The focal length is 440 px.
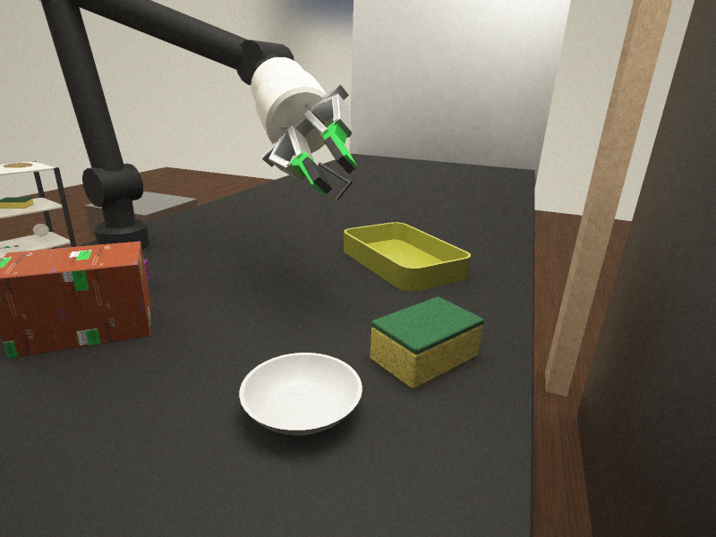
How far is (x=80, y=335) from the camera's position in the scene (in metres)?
0.406

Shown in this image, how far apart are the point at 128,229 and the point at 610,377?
4.447 ft

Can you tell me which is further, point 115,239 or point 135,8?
point 115,239

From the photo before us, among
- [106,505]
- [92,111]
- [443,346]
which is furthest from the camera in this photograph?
[92,111]

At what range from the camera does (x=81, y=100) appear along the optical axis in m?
0.571

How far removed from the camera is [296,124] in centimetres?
46.1

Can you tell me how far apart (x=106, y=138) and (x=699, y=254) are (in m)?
1.059

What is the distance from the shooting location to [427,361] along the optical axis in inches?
14.47

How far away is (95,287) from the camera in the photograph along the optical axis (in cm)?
39.5

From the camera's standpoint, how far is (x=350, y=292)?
0.540 m

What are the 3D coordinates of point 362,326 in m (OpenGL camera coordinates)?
(0.004, -0.061, -0.464)

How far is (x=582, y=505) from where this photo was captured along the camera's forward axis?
133.1cm

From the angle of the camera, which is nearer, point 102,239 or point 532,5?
point 102,239

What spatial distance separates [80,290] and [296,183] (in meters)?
0.769

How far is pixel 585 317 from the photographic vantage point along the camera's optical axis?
1660 mm

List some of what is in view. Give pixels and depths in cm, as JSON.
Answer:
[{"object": "sponge", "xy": [425, 340], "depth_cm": 36.6}, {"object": "box", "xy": [72, 298], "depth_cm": 39.1}, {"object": "bowl", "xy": [301, 393], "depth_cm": 35.4}, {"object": "tray", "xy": [407, 253], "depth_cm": 66.3}]

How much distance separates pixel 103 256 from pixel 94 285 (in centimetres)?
3.4

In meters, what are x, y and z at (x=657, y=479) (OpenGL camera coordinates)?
(0.598, -0.421, -0.880)
